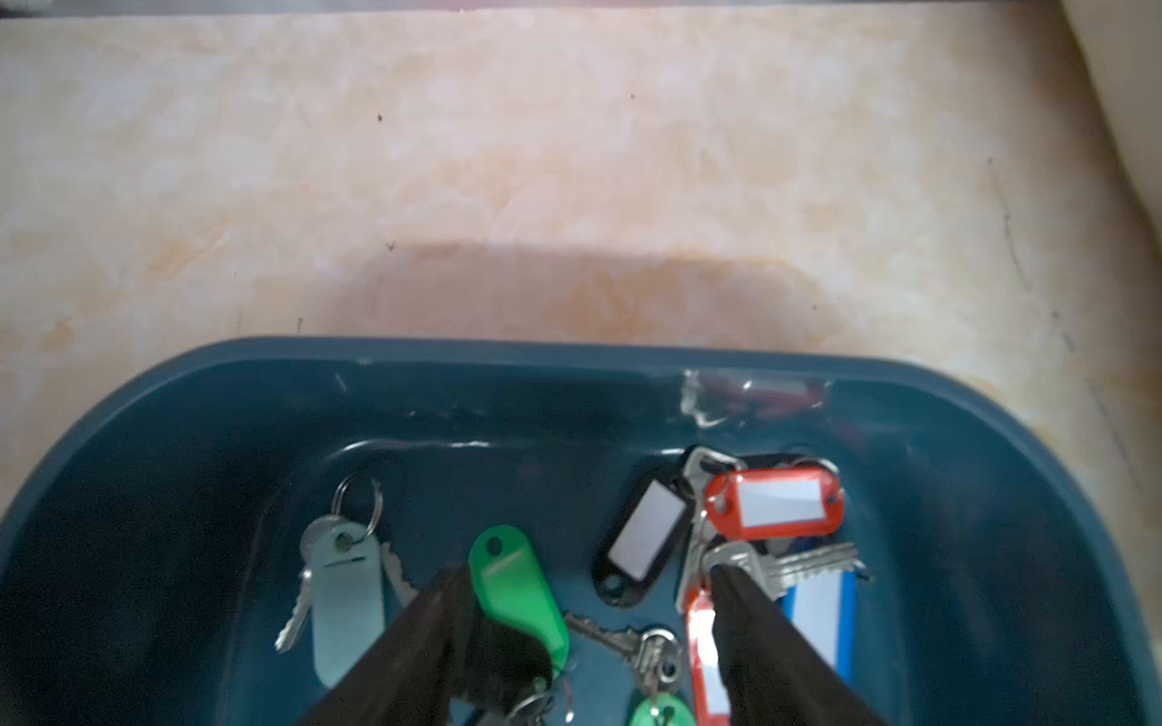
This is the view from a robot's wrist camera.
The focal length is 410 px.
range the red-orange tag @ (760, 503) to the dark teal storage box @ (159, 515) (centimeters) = 18.9
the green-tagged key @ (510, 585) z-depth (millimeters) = 139
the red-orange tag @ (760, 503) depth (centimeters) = 14.7
